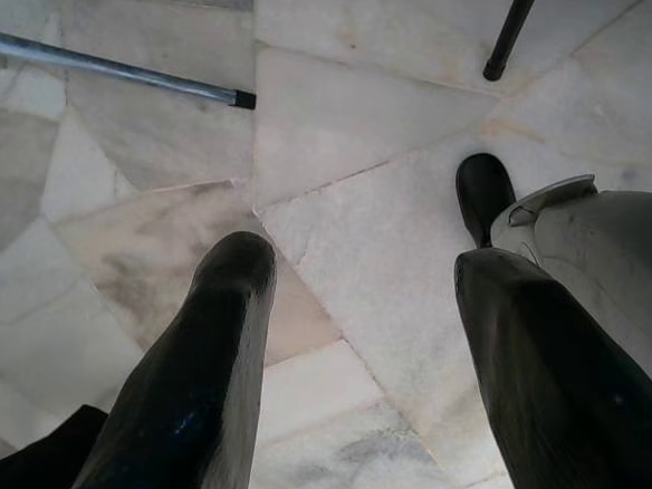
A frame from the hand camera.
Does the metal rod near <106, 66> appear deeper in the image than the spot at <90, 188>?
Nope
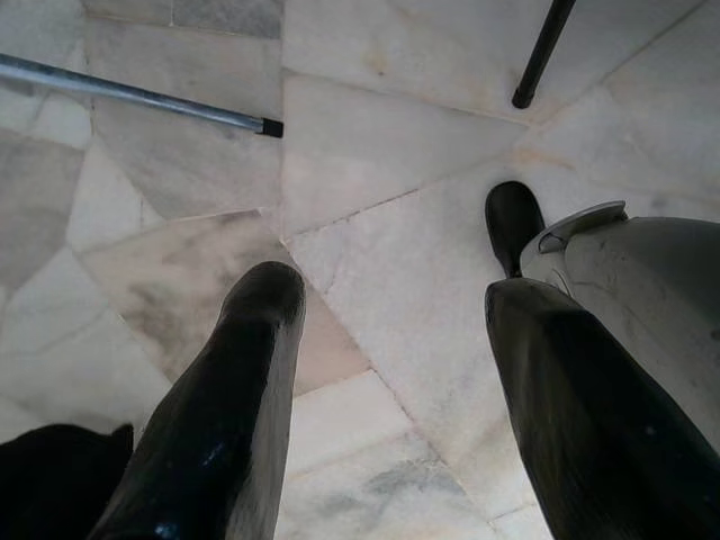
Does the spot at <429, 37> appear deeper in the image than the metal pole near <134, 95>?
Yep
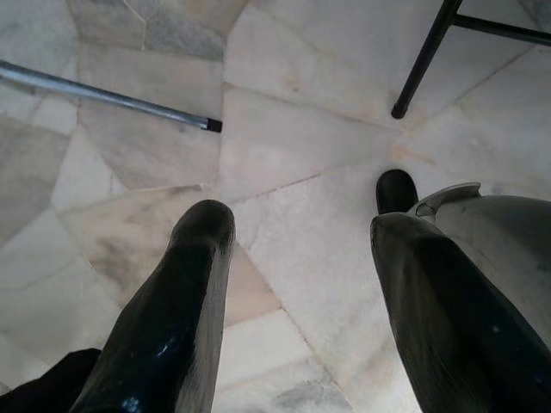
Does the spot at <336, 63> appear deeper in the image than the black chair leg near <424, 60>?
Yep
